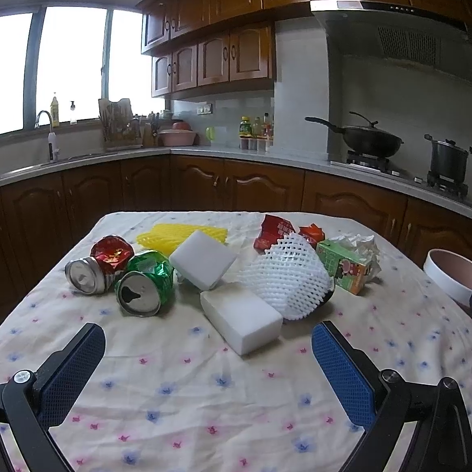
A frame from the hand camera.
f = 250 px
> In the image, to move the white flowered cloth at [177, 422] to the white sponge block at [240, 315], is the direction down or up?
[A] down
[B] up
[B]
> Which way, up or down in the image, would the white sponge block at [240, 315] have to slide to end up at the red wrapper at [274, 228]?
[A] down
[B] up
[B]
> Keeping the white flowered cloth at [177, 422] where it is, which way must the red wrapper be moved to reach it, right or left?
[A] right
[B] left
[B]
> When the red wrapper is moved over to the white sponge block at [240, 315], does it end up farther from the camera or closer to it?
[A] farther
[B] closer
[B]
